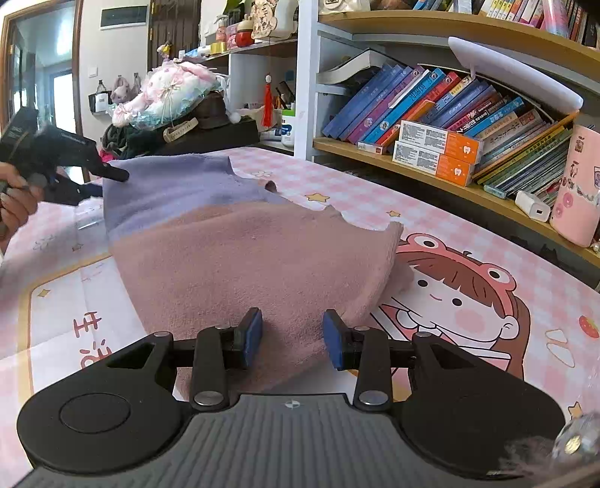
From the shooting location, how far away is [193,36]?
1288mm

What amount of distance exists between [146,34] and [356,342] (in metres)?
2.962

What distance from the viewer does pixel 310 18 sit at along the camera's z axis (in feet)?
1.391

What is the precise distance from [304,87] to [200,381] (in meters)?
0.583

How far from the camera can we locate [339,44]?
0.528 meters

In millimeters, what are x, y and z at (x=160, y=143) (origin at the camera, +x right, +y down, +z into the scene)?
(-336, -276, 634)

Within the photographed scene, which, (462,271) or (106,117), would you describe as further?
(106,117)

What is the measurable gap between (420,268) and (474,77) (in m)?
0.344

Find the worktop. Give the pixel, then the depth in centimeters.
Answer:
[450,240], 30.0 centimeters

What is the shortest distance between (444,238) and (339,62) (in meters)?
0.518

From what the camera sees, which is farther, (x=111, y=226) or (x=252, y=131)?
(x=252, y=131)

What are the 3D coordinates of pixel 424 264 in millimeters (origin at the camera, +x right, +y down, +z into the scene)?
(132, 15, 254)

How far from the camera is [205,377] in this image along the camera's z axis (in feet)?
0.209

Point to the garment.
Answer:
(240, 248)

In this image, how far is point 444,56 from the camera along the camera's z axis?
0.402m

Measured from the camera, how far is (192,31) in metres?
1.270

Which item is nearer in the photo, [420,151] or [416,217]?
[416,217]

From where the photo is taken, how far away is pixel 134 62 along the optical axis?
185.5 centimetres

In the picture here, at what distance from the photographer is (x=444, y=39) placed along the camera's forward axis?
0.355m
